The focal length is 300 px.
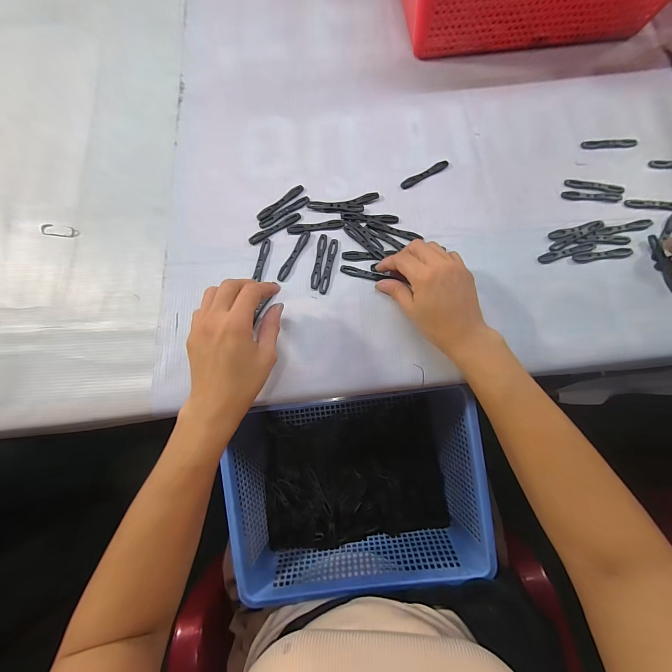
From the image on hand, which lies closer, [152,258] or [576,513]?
[576,513]

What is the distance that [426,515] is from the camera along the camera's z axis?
1.370 feet

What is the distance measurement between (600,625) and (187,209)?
1.759ft

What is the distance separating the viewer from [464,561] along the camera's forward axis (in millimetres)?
362

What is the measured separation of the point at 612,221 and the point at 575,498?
32.0 centimetres

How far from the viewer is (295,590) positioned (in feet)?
1.179

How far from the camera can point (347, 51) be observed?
0.429 metres

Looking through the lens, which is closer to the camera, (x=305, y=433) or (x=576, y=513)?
(x=576, y=513)

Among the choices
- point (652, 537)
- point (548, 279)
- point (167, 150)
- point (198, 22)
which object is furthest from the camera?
point (198, 22)

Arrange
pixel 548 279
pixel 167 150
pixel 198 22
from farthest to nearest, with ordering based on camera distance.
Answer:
pixel 198 22, pixel 167 150, pixel 548 279

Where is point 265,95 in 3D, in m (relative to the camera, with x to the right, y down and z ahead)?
(-0.095, -0.324, 0.405)

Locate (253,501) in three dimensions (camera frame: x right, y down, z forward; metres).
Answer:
(-0.109, 0.219, 0.397)

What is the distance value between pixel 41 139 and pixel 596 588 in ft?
2.444

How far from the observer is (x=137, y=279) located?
1.153 ft

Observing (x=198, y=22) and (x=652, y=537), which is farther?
(x=198, y=22)

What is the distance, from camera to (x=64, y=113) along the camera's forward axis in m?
0.400

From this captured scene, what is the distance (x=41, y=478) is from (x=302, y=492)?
2.629 ft

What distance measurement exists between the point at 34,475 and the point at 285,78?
1.043m

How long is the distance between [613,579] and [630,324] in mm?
247

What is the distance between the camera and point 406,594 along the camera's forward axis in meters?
0.339

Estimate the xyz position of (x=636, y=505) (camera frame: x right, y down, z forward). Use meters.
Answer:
(0.233, 0.132, 0.233)

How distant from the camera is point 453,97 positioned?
0.404m

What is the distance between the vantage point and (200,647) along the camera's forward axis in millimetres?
376
